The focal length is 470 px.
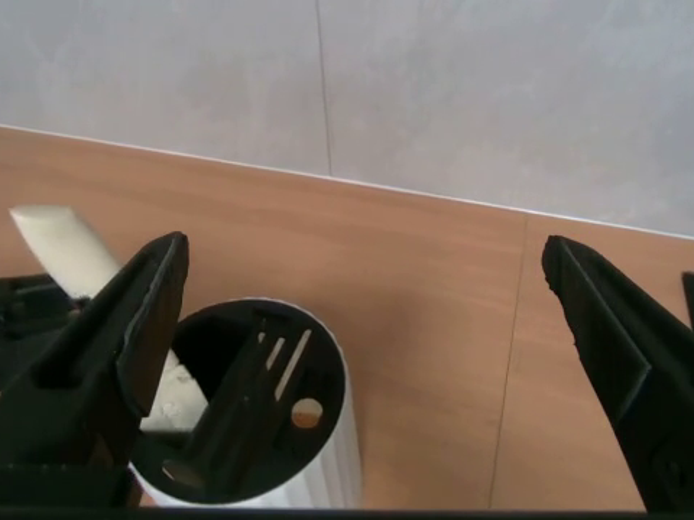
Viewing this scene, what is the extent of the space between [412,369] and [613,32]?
0.44 meters

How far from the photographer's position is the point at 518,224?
69.5 cm

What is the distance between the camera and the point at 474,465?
0.48 meters

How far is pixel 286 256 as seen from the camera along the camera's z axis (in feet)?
2.35

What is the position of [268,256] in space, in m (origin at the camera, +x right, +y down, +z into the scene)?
(-0.122, -0.005, 0.720)

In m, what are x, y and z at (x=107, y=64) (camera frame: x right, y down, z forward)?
(-0.401, -0.328, 0.773)

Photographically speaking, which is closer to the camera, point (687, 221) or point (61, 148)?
point (687, 221)

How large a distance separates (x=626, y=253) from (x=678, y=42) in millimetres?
283

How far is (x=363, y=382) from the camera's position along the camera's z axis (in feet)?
1.80

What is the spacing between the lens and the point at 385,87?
2.139ft

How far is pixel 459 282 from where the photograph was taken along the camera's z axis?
2.139 ft

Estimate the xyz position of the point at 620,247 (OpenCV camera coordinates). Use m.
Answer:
(0.390, -0.017, 0.679)

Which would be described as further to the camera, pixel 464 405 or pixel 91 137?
pixel 91 137

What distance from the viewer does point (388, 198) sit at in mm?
755

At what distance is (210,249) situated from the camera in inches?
29.08

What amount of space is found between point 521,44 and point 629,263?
0.34 meters

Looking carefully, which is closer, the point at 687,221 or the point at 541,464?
the point at 541,464

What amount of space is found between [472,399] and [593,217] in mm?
348

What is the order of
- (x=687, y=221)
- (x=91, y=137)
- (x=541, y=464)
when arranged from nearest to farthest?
(x=541, y=464) → (x=687, y=221) → (x=91, y=137)

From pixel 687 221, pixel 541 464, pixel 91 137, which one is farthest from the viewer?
pixel 91 137

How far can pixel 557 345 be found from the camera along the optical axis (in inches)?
22.76

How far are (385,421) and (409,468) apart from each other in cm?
5.5

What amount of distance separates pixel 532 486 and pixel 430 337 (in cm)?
19.7
